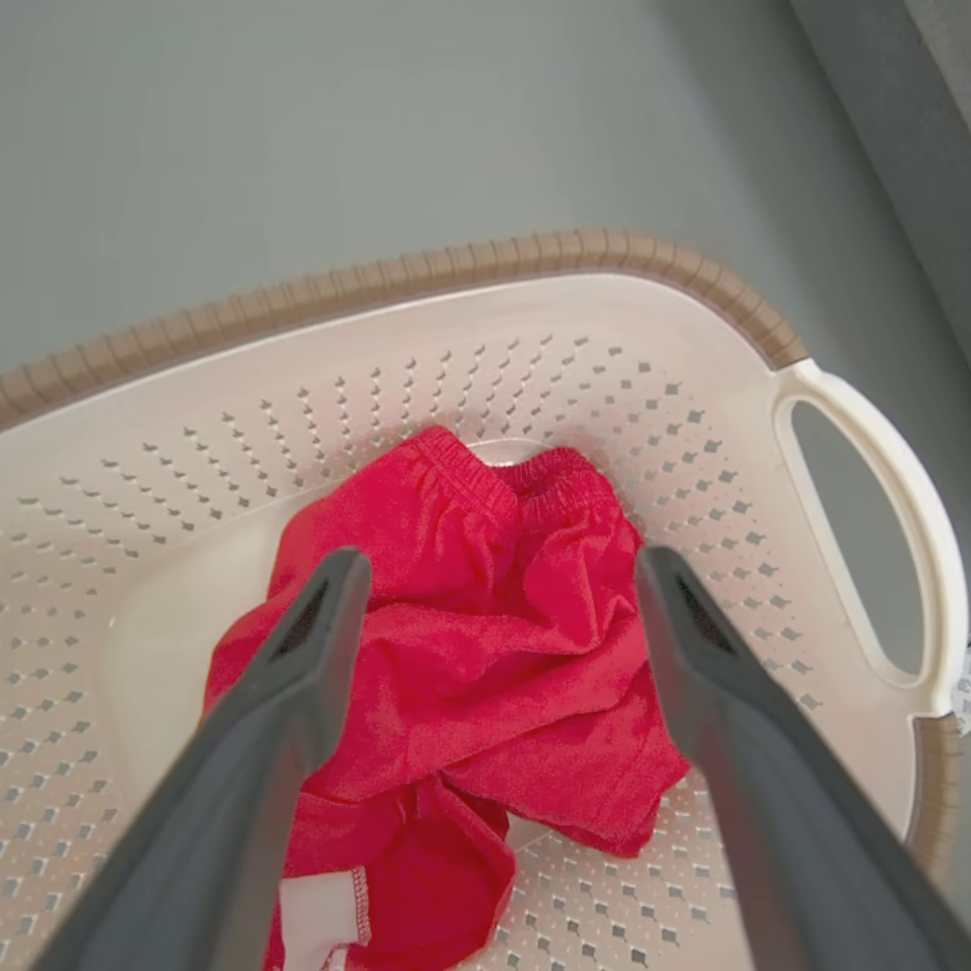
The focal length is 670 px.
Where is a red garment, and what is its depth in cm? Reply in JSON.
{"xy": [501, 710], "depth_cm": 23.4}
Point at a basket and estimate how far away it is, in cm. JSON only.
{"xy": [8, 571], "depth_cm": 22.4}
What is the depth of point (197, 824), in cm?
6.3
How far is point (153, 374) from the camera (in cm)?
18.6
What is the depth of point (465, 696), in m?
0.24
